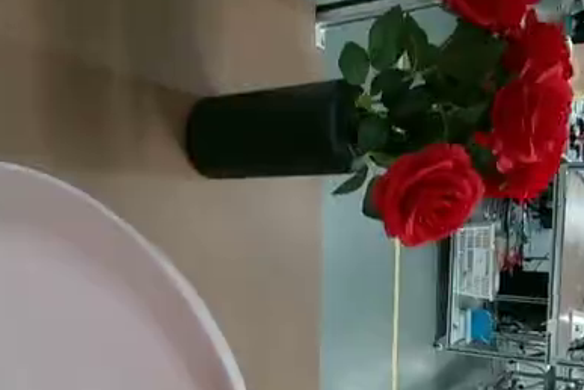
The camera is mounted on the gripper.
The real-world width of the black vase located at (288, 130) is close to 89 mm.
